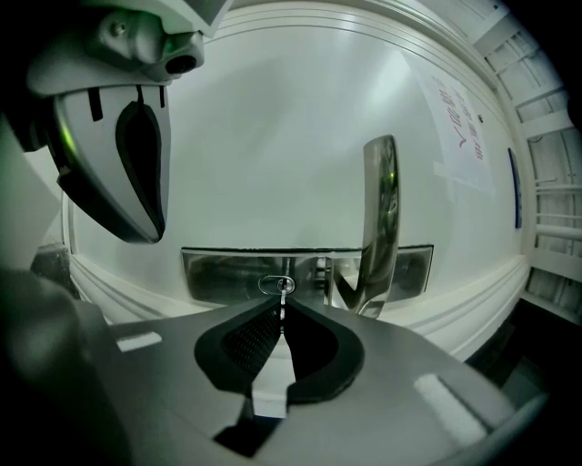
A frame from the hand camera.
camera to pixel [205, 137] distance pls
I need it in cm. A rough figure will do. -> 14 centimeters
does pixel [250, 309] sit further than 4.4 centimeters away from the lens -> Yes
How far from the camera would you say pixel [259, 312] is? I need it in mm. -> 79 millimeters
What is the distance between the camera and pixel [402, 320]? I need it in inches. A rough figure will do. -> 5 inches
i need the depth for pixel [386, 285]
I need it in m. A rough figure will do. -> 0.07 meters
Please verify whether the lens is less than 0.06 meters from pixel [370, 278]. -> No
